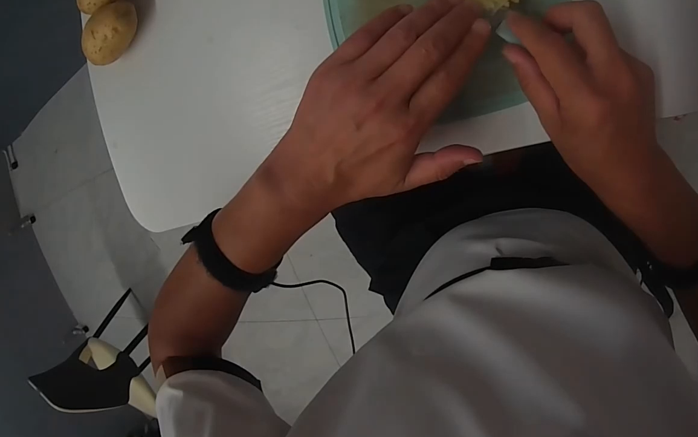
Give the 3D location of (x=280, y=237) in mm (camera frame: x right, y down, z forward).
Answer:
(-49, 14, 262)

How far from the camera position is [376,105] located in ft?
0.676

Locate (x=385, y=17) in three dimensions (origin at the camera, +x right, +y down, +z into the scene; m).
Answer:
(0.018, -0.123, 0.206)

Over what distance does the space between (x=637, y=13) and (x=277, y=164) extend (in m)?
0.294

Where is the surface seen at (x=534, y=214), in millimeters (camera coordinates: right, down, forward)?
(193, -2, 355)

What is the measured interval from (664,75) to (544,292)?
20.4 centimetres

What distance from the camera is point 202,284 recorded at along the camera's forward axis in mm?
270

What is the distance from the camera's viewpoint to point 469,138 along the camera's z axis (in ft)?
0.899

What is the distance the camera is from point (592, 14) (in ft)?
0.493

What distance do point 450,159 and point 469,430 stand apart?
6.50 inches

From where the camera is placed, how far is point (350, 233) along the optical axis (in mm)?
564

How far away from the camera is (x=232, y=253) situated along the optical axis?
26.2cm

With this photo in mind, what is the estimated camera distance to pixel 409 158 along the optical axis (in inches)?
9.10

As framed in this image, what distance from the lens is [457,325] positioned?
10.38 inches

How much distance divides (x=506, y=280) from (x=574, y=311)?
6.0 centimetres

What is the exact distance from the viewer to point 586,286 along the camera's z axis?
0.236m
